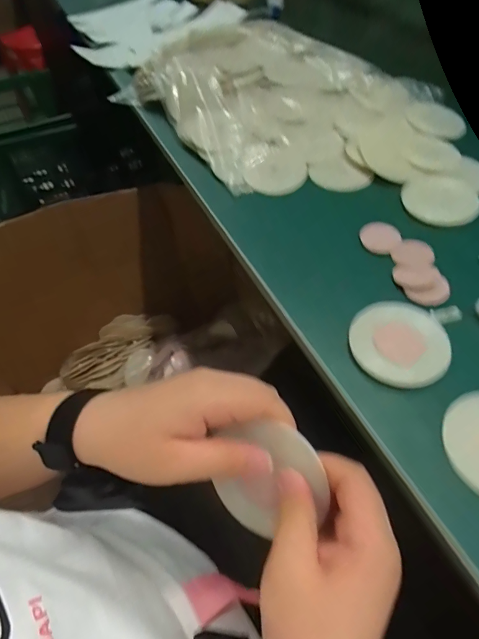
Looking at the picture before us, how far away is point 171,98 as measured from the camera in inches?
23.93

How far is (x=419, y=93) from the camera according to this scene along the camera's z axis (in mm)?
585

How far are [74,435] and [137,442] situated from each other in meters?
0.043

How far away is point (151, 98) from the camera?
0.658 metres

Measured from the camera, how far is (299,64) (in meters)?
0.656

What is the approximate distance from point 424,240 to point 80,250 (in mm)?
776

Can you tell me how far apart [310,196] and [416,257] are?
0.508 feet

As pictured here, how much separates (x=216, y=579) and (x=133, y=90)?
71.5cm

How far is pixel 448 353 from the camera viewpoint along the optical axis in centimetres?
35.5

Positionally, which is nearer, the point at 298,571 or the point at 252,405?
the point at 298,571

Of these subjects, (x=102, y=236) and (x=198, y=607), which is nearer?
(x=198, y=607)

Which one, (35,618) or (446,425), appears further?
(446,425)

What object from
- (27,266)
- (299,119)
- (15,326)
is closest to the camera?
(299,119)

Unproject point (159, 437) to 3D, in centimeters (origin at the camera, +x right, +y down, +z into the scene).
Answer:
(-5.0, 7.4, 25.1)

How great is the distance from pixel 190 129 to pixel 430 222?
352 mm

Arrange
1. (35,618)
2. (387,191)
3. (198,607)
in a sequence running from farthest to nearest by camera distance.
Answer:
(387,191) > (198,607) > (35,618)

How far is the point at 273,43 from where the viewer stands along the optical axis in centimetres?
69.3

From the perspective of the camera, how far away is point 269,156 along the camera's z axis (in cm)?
51.7

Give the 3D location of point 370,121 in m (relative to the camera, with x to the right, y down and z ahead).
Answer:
(0.185, -0.281, 0.568)

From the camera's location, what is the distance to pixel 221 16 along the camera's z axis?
865 mm

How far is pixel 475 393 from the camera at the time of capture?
1.107 feet

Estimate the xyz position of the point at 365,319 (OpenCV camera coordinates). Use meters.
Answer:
(0.121, 0.000, 0.384)

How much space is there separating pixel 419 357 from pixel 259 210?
0.263 metres
